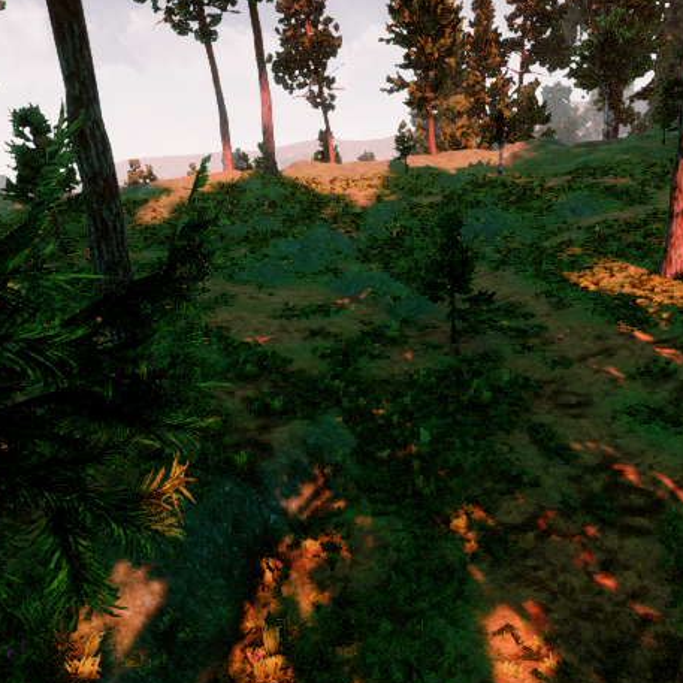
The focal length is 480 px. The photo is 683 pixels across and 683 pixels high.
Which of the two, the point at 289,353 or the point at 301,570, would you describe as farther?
the point at 289,353

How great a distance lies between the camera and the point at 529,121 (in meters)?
51.8

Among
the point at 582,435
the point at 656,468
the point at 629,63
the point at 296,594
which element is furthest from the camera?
the point at 629,63

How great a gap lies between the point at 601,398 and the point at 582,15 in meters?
75.5

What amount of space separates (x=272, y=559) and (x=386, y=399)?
15.9 feet

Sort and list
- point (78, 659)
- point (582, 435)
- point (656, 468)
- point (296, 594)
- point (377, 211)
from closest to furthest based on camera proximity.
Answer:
point (78, 659) < point (296, 594) < point (656, 468) < point (582, 435) < point (377, 211)

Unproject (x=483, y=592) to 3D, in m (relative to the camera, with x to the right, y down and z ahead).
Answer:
(1.74, 3.05, 5.99)

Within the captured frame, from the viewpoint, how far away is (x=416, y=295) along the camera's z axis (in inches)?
620

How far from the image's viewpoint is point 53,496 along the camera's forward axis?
1.72 m

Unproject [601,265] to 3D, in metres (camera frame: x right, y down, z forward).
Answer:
(9.34, -2.78, 17.04)

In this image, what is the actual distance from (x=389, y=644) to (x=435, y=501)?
2.43 m

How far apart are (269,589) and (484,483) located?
3.68 m

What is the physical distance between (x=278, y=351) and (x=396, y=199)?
55.4 feet

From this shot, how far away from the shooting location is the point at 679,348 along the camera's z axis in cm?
1159

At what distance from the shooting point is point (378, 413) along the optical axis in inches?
399

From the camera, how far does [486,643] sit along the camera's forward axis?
17.7 feet

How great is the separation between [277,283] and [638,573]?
15298mm

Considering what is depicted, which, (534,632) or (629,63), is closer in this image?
(534,632)

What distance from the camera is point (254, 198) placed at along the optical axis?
93.2 feet

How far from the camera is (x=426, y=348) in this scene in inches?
513

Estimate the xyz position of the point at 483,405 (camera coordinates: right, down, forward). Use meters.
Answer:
(2.94, 1.30, 9.95)

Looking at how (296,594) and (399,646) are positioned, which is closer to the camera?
(399,646)

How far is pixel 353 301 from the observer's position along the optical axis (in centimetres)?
1699
